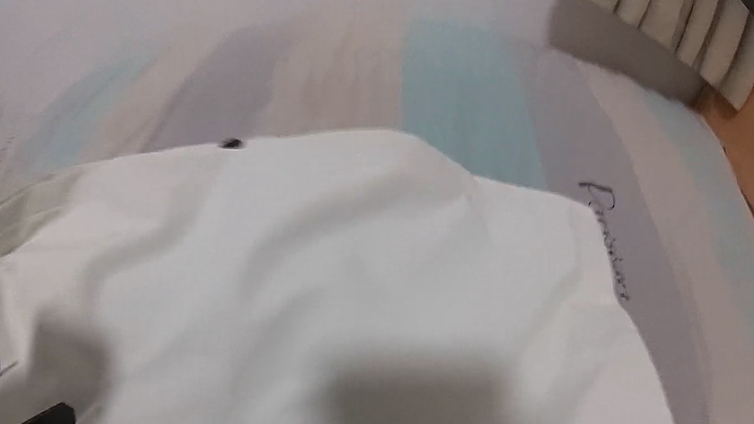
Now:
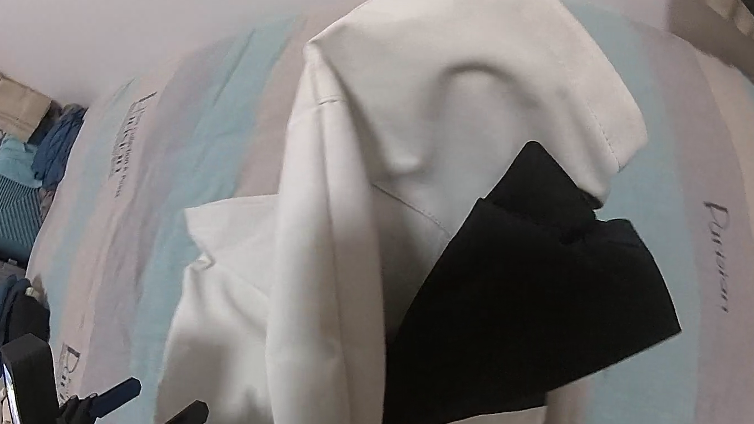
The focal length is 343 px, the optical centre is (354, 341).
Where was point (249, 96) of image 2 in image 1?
[96, 116]
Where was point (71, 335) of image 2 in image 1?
out of view
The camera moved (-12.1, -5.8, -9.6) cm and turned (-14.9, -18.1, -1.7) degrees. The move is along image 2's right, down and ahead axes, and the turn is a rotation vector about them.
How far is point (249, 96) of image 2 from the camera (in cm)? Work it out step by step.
Match in image 1: (96, 116)
Lens distortion: too large to triangulate
Estimated depth ≈ 43.8 cm
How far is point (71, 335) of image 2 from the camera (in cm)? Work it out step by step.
Match in image 1: out of view, so can't triangulate
Estimated depth ≈ 50.5 cm
